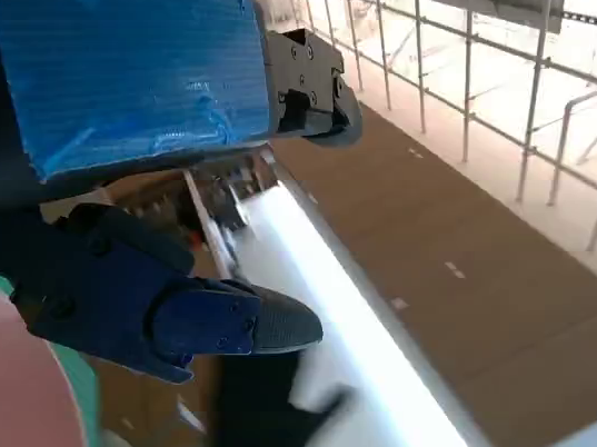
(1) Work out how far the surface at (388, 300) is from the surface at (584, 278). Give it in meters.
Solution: 0.951
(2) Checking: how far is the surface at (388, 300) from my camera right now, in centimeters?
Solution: 242.5
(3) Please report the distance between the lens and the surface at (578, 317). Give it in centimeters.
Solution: 207.7
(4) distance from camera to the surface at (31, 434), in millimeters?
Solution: 321
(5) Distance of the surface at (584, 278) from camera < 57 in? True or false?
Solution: False.
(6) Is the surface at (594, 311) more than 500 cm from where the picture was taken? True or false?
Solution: False.
